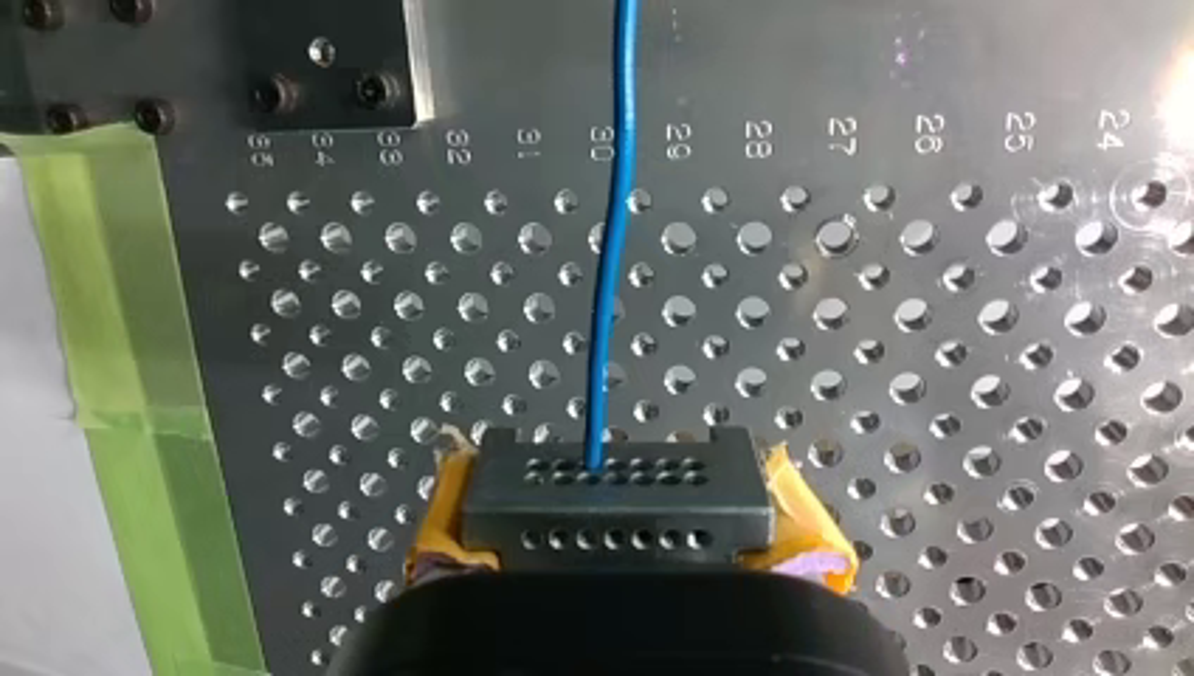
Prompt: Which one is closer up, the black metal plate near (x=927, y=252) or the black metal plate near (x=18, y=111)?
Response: the black metal plate near (x=927, y=252)

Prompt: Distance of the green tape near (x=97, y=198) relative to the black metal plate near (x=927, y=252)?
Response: 241 mm

